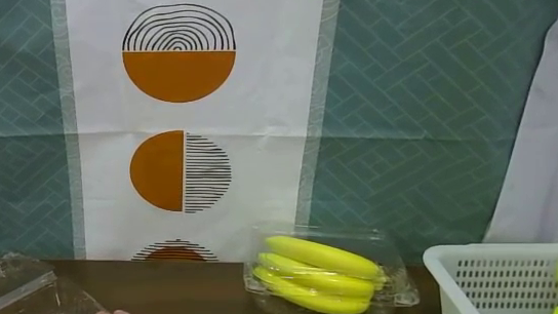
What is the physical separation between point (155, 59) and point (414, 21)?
0.327 metres

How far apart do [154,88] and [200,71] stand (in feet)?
0.225

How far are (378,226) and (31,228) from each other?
1.763ft

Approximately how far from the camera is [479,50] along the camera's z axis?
27.35 inches

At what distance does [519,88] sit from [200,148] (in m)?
0.412

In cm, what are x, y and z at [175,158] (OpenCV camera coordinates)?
(-15.0, 0.2, 70.5)

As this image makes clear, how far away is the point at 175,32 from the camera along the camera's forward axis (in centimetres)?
63.8

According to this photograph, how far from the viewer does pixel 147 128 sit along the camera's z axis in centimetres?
68.1

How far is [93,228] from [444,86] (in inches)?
21.33

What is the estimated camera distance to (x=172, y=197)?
2.388ft

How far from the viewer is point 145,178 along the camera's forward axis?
0.711m

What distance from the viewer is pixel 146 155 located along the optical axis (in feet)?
2.299

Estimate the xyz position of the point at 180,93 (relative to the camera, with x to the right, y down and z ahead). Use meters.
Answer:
(-0.135, -0.099, 0.668)

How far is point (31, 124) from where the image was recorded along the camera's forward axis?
630 mm

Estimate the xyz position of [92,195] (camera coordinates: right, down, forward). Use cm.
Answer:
(-28.3, 6.6, 70.6)

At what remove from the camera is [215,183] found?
730 mm

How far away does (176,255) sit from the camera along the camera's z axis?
0.770 meters
